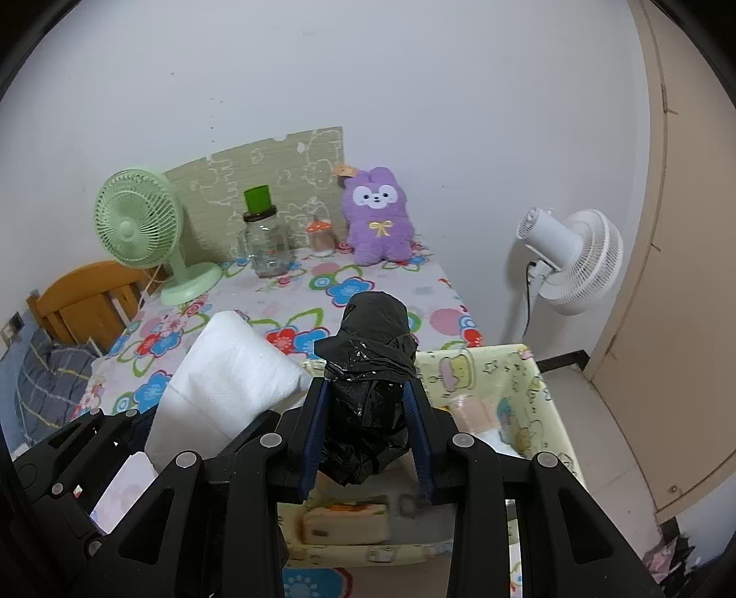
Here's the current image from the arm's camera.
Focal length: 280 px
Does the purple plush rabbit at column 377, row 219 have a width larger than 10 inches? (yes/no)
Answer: no
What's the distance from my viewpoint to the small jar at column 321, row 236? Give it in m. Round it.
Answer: ~0.59 meters
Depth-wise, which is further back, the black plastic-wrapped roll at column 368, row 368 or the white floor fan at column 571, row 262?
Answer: the white floor fan
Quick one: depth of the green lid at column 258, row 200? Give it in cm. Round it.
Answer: ~48 centimeters
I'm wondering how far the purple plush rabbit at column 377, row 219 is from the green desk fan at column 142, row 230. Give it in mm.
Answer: ~459 millimeters
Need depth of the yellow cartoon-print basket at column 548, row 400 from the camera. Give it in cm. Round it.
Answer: ~17 centimeters
